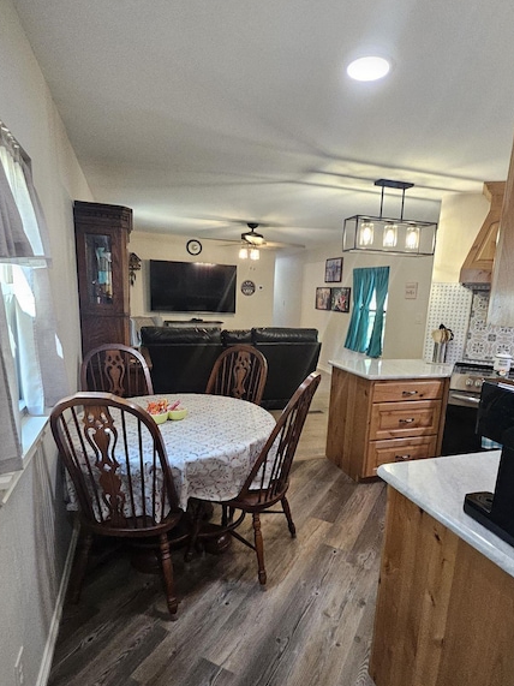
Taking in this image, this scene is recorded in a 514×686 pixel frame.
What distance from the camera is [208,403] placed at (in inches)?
100

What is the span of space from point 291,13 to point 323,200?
275 centimetres

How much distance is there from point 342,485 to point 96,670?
79.1 inches

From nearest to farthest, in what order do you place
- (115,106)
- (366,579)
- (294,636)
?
(294,636) < (366,579) < (115,106)

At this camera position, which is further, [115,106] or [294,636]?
[115,106]

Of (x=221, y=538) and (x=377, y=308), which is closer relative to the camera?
(x=221, y=538)

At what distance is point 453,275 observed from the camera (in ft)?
11.3

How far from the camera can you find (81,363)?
2.86 meters

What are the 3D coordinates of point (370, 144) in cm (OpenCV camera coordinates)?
(70, -117, 249)

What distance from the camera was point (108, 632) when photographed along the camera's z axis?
1.62m

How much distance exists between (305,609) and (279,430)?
33.7 inches

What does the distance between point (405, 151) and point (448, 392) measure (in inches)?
69.8

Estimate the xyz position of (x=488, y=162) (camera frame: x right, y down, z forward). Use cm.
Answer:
(152, -115, 263)

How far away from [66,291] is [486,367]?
10.2 ft

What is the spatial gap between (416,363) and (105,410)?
282cm

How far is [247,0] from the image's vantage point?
54.1 inches

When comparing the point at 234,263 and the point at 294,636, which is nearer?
the point at 294,636

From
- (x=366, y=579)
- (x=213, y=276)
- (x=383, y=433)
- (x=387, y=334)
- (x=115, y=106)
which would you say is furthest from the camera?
(x=213, y=276)

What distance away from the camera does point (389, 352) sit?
5901mm

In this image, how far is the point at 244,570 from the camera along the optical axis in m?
2.03

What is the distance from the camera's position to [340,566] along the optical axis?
2.05 meters

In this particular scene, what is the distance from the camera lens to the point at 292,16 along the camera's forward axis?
1.43 m

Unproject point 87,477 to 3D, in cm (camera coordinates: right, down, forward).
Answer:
(-72, 59, 170)
